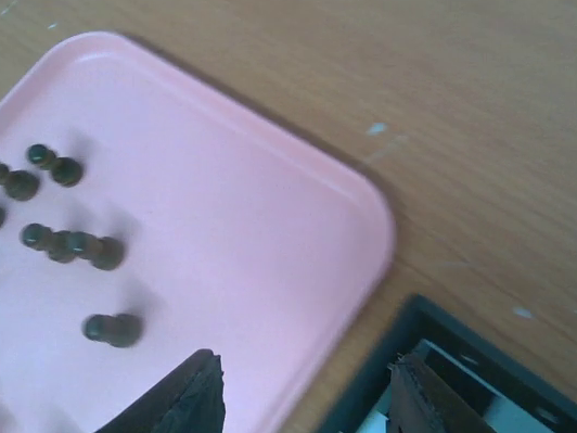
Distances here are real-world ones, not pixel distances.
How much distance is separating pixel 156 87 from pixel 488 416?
0.224 meters

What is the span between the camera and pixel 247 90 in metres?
0.231

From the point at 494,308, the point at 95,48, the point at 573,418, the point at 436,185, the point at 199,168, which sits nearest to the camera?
the point at 573,418

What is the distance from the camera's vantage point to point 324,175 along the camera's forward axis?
0.665ft

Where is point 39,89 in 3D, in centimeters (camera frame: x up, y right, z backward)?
(7.2, -14.1, -24.6)

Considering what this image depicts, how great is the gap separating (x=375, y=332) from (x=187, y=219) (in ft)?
0.341

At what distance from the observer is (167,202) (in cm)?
21.5

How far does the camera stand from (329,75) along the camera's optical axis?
22.6cm

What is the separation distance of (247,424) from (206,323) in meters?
0.046

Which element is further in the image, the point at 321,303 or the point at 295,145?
the point at 295,145

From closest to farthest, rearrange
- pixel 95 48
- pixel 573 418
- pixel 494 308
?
pixel 573 418, pixel 494 308, pixel 95 48

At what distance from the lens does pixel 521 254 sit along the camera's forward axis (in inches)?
7.12

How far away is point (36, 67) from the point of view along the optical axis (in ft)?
0.794

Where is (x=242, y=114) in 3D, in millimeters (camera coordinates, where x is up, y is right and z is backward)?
(51, -23, -217)

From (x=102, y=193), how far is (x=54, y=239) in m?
0.034

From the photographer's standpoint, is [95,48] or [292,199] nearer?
[292,199]

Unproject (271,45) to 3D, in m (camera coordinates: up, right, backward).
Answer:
(0.095, -0.009, -0.238)

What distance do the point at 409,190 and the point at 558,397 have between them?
0.102 metres

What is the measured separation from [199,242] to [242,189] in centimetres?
3.3

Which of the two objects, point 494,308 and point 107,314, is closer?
point 494,308

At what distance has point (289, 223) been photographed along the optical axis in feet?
0.658

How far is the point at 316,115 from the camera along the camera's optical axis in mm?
219

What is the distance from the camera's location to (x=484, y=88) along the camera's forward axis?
0.209 m
